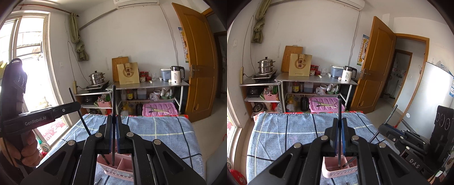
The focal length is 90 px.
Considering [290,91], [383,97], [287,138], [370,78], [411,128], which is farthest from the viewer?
[383,97]

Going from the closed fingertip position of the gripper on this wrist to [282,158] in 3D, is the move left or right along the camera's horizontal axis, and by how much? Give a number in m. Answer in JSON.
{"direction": "left", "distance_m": 0.046}

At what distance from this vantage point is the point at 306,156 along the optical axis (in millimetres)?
63

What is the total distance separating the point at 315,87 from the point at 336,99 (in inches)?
17.00

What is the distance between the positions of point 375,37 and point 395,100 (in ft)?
7.563

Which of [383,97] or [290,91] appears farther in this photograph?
[383,97]

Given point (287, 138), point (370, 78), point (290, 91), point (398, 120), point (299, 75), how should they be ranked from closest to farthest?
1. point (287, 138)
2. point (299, 75)
3. point (290, 91)
4. point (370, 78)
5. point (398, 120)

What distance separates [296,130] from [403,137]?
449 millimetres

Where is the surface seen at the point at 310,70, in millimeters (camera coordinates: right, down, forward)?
(-461, -436, 1284)

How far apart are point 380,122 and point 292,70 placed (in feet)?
6.560

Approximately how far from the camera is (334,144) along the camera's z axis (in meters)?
0.074

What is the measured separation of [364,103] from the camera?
1721 mm

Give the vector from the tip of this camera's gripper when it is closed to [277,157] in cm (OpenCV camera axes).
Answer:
(-25.7, 21.3, 10.1)

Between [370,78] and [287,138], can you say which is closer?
[287,138]

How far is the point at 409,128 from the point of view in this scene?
74.5cm

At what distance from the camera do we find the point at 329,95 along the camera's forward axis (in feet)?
5.332

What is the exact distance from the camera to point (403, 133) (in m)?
0.121

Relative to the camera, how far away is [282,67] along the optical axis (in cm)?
113.8

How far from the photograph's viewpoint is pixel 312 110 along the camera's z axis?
116.8 centimetres

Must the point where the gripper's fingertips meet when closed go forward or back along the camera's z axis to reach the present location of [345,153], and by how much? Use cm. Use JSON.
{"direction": "back", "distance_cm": 6.4}

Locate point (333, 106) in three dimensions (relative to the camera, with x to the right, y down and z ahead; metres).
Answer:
(-0.097, 0.133, 1.359)

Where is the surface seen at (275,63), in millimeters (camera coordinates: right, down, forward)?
(-1064, -571, 1088)

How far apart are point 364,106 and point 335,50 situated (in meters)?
1.261

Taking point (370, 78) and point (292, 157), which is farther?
point (370, 78)

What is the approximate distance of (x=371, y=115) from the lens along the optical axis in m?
1.956

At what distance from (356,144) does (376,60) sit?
5.049 feet

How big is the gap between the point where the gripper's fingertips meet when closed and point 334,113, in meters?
0.473
